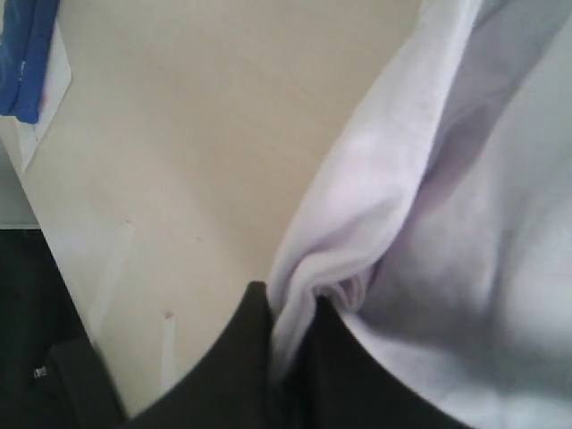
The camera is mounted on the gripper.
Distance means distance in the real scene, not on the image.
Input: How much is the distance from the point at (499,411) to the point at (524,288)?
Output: Measured point to point, the point at (499,411) and the point at (524,288) are 4.0 cm apart.
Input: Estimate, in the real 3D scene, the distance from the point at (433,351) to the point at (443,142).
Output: The 3D distance between the point at (433,351) and the point at (443,142) comes to 7.2 cm.
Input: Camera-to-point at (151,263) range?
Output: The distance between the camera and the point at (151,263) comes out to 28.3 cm.
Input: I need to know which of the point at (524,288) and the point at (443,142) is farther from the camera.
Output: Of the point at (524,288) and the point at (443,142), the one sitting further away is the point at (443,142).
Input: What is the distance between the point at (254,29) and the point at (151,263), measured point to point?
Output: Between the point at (254,29) and the point at (151,263), the distance is 15.6 cm.
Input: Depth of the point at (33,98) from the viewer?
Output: The photo places the point at (33,98) at a depth of 42.9 cm.
